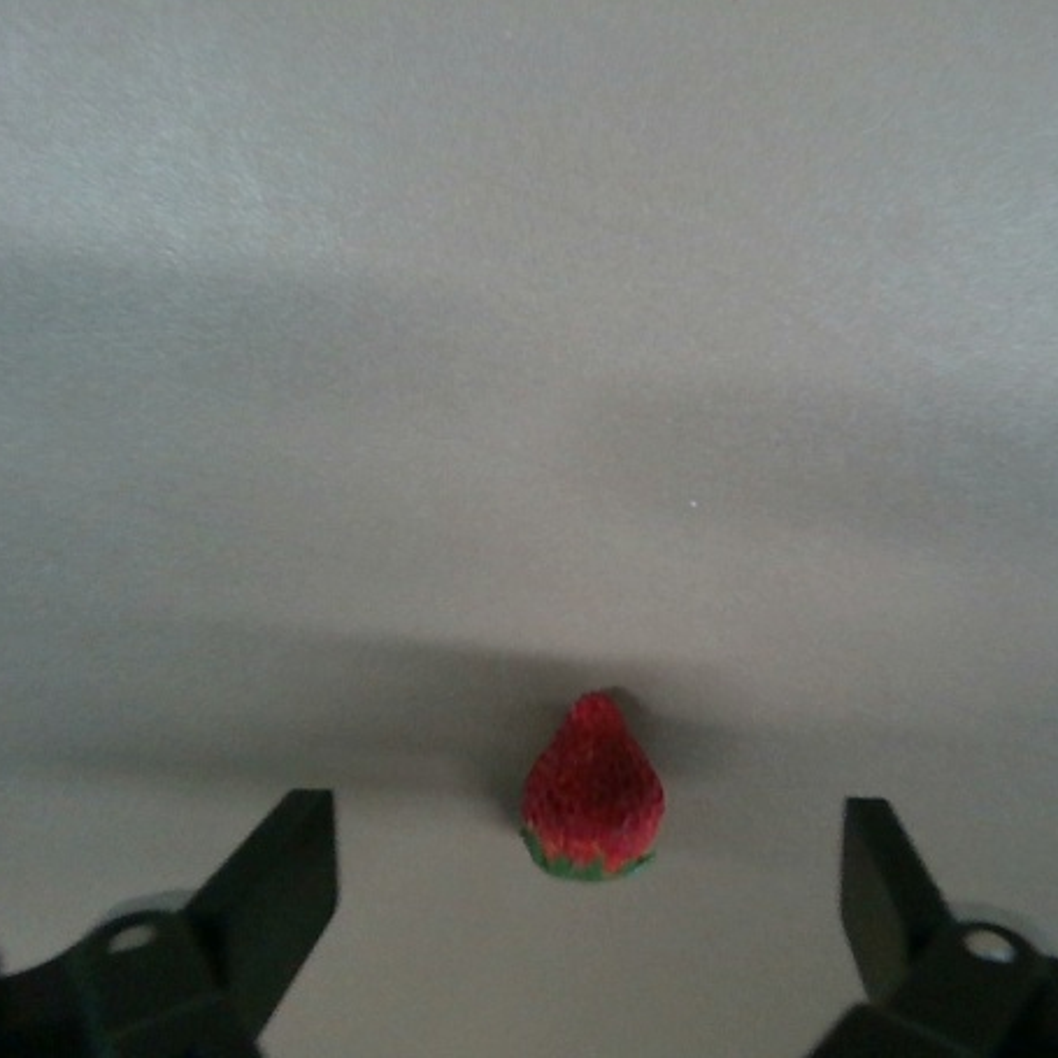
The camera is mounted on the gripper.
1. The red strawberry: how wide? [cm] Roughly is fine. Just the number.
3
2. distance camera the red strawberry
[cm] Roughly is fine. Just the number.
19
